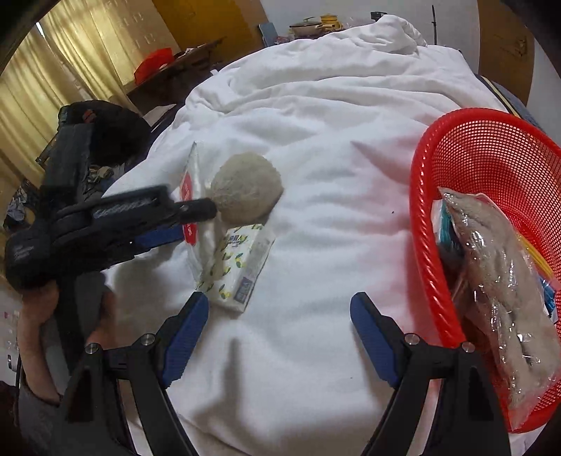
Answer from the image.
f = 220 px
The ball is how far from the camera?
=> ~188 millimeters
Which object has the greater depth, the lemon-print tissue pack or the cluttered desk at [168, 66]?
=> the cluttered desk
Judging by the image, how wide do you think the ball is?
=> ~62 millimeters
